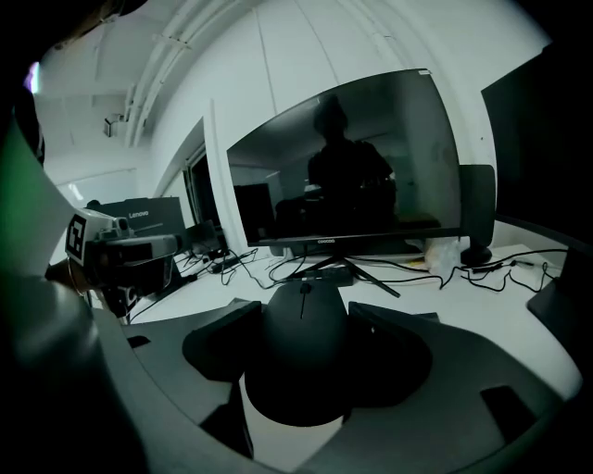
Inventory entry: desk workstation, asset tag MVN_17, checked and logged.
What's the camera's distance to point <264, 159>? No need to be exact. Roughly 36 cm
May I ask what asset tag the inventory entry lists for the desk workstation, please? MVN_17
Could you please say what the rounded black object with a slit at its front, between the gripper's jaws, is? A computer mouse
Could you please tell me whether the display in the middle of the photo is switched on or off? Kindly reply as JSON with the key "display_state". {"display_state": "off"}
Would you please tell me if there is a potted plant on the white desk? No, there isn't.
